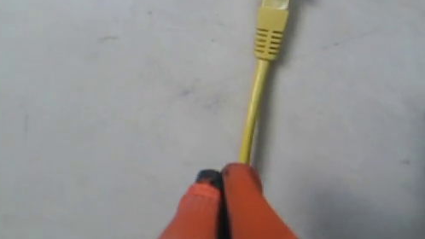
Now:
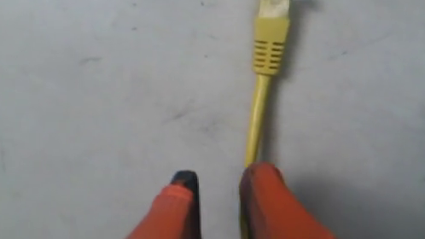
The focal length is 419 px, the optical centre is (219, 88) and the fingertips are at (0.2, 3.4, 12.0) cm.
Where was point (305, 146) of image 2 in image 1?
[297, 126]
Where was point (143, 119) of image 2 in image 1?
[154, 95]
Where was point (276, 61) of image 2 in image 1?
[274, 47]
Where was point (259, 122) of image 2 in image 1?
[257, 101]
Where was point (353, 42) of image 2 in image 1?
[346, 34]
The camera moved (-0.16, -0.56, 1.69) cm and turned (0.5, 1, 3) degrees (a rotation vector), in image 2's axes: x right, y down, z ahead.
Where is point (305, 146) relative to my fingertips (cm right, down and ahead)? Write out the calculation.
In image 1: (297, 126)
Lens distortion: small
With the camera's turn undone = (297, 126) rotated by (-0.5, -1, -3) degrees = (291, 126)
Shift in y = 126 - 146 = -20 px
Pixels from centre = 126 - 88 = 38 px
Depth = (focal length × move down - pixels from centre × move ahead) / shift = (419 × (-0.56) - 38 × 1.69) / (-20) = (-234.64 - 64.22) / (-20) = -298.86 / (-20) = 14.9 cm
Right of the camera = (x - centre x) × depth / focal length = (305 - 219) × 14.9 / 419 = 3.1 cm
Down from the camera = (y - centre y) × depth / focal length = (146 - 88) × 14.9 / 419 = 2.1 cm
Offset = (right, down, depth) - fingertips = (3.1, 2.1, 14.9) - (0.2, 3.4, 12.0) = (2.9, -1.3, 2.9) cm
Would closing now pinch that exact spot? no
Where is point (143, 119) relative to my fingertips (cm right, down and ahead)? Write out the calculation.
In image 1: (154, 95)
Lens distortion: small
With the camera's turn undone = (154, 95) rotated by (-0.5, -1, -3) degrees = (147, 102)
Shift in y = 102 - 119 = -17 px
Pixels from centre = 102 - 88 = 14 px
Depth = (focal length × move down - pixels from centre × move ahead) / shift = (419 × (-0.56) - 14 × 1.69) / (-17) = (-234.64 - 23.66) / (-17) = -258.3 / (-17) = 15.2 cm
Right of the camera = (x - centre x) × depth / focal length = (143 - 219) × 15.2 / 419 = -2.8 cm
Down from the camera = (y - centre y) × depth / focal length = (119 - 88) × 15.2 / 419 = 1.1 cm
Offset = (right, down, depth) - fingertips = (-2.8, 1.1, 15.2) - (0.2, 3.4, 12.0) = (-3.0, -2.3, 3.2) cm
Would closing now pinch that exact spot? no
